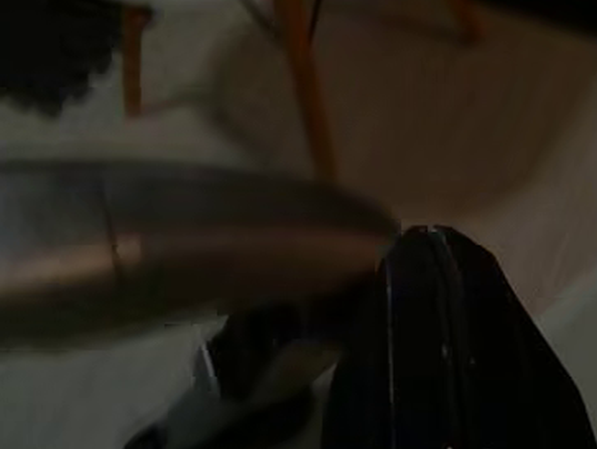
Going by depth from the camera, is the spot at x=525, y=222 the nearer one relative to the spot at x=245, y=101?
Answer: Yep.
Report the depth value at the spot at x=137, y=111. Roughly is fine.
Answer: ~99 centimeters.
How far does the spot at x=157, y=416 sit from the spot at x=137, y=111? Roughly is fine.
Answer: ~44 centimeters.
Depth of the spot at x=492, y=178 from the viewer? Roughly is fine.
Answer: ~85 centimeters.
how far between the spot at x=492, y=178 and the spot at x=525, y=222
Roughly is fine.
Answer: ~7 centimeters.
